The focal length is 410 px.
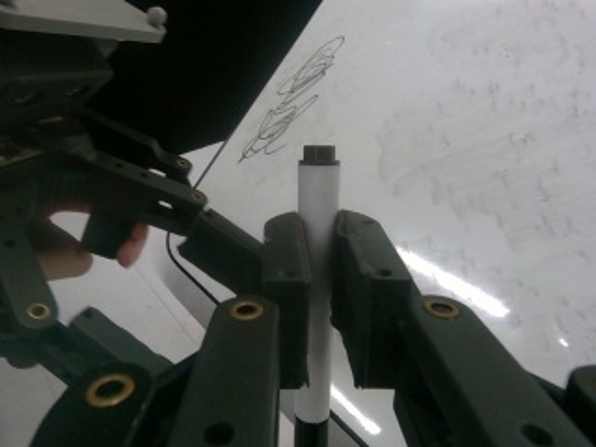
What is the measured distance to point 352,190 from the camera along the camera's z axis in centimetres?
26.3

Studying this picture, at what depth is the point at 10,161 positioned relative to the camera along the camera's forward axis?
12.6cm

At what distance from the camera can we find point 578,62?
0.224 metres

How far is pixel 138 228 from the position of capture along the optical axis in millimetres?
172

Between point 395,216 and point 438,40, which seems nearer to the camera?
point 395,216

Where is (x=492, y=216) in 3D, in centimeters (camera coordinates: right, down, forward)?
(10.1, -0.3, 21.5)

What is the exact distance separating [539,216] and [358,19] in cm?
21.1

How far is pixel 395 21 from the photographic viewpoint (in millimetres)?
302

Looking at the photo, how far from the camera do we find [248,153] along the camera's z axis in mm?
326

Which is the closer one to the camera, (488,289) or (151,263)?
(488,289)

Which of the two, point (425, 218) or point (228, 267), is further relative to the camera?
point (425, 218)

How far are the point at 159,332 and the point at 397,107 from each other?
0.234 metres

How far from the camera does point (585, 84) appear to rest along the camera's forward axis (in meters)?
0.217

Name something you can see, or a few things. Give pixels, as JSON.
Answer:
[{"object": "marker", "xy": [317, 270]}]

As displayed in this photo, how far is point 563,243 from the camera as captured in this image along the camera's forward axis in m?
0.194

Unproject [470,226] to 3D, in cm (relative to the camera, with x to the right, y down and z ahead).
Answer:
(9.1, 0.2, 21.8)

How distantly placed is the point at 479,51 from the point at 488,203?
10.6 centimetres

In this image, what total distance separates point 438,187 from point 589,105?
8.3 centimetres
